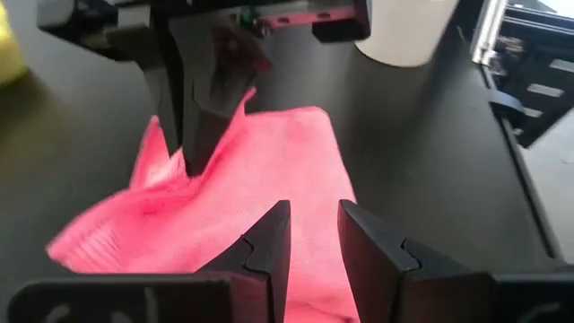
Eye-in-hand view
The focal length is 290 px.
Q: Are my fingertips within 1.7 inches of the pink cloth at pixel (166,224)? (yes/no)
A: no
